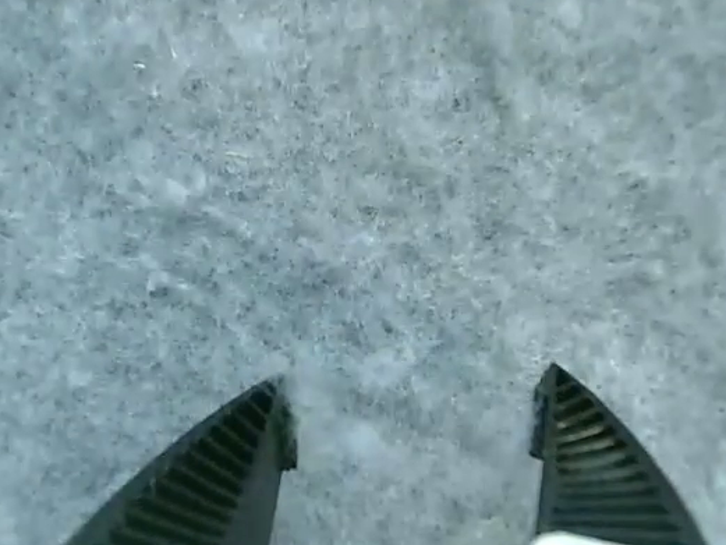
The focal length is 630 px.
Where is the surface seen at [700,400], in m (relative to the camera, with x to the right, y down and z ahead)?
(0.070, 0.027, 0.134)

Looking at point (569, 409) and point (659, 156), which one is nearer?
point (569, 409)

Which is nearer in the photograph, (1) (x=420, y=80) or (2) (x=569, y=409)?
(2) (x=569, y=409)

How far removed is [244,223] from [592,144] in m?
0.075

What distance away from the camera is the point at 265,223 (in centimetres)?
13.2

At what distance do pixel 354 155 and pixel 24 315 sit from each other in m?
0.077

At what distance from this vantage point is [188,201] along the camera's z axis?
0.132 meters

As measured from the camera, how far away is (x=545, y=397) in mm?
124

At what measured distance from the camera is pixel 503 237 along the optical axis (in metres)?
0.134

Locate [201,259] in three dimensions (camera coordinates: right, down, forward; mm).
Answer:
(-34, -3, 131)

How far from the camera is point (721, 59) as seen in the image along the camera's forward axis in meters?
0.139

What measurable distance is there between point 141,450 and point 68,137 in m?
0.068

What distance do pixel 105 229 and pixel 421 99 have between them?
7.2 centimetres

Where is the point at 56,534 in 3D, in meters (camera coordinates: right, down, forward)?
(-0.063, 0.054, 0.125)

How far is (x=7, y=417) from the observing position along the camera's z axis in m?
0.127

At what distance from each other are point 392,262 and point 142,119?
61 millimetres

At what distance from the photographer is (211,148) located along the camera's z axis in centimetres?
13.3

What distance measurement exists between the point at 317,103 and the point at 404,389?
2.49 inches

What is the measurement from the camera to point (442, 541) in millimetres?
129

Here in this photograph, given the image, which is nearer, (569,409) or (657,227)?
(569,409)

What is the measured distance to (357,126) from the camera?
0.135 meters
